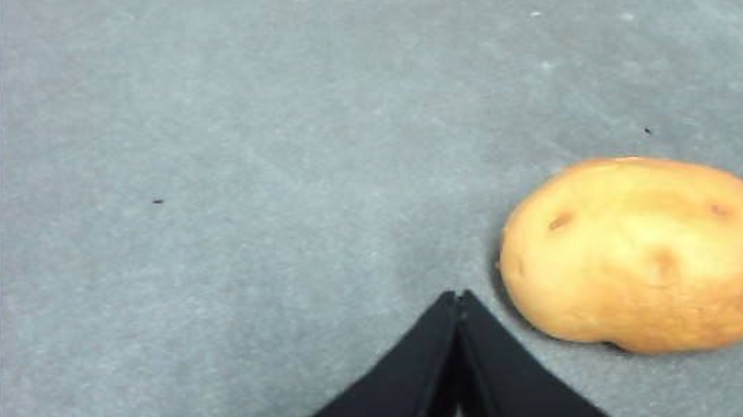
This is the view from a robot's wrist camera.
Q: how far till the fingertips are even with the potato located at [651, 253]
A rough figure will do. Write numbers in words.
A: six centimetres
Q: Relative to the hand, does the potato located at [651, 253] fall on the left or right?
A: right
